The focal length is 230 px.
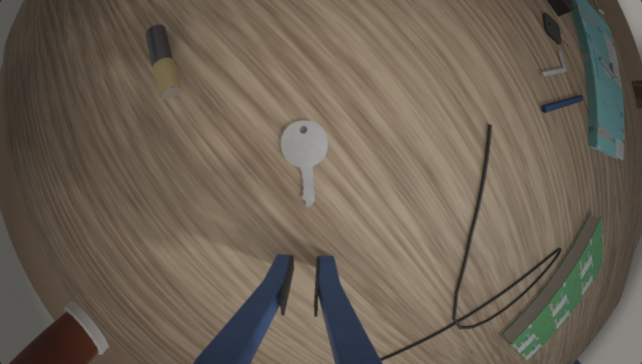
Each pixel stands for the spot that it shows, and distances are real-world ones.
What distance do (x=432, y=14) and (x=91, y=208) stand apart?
0.973ft

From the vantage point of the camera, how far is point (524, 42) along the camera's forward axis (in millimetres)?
101

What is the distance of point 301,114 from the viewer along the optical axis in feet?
0.38

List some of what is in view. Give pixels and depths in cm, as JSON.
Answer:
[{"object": "hex key", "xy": [553, 70], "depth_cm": 10.0}, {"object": "battery", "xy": [162, 62], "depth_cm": 9.6}, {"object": "book", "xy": [550, 290], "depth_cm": 13.2}]

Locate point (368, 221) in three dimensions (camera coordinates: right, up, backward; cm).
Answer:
(2.6, -2.2, -12.5)

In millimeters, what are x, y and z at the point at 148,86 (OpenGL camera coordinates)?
(-113, 62, -110)

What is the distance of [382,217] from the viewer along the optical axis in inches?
4.91

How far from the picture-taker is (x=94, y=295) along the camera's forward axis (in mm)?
147

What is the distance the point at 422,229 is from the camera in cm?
12.6

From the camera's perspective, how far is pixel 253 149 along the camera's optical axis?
11.8 centimetres

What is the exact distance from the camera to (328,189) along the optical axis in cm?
12.2

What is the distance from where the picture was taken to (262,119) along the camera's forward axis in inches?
4.54

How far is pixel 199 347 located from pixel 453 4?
1.099ft
